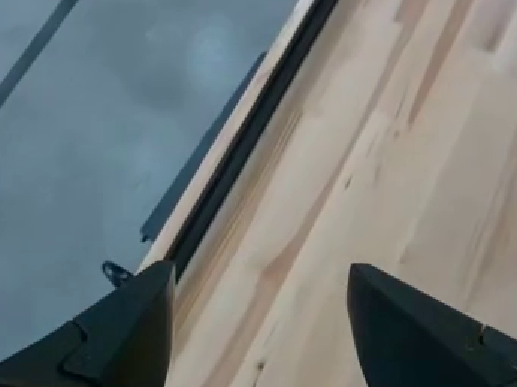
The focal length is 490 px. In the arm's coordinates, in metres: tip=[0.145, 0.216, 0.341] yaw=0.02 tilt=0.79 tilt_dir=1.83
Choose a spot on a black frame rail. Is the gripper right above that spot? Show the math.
Black frame rail: at (253, 124)
Going straight down, the gripper lands at: (335, 380)
Error right in the image ≈ -0.064 m
Error up in the image ≈ 0.266 m
Image right, in the arm's axes = (cos(yaw), sin(yaw)) = (cos(0.02), sin(0.02)) = (1.000, 0.020)
Image up, in the arm's axes = (-sin(yaw), cos(yaw)) = (-0.020, 1.000)
Move = error right * image right + error up * image up = -0.064 * (1.000, 0.020) + 0.266 * (-0.020, 1.000) = (-0.069, 0.265) m
New position = tip + move = (0.145, 0.216) + (-0.069, 0.265) = (0.076, 0.481) m
Distance to move = sqrt((-0.069)^2 + 0.265^2) = 0.274 m
Lined up (within 0.02 m)? 0.274 >= 0.02, so no
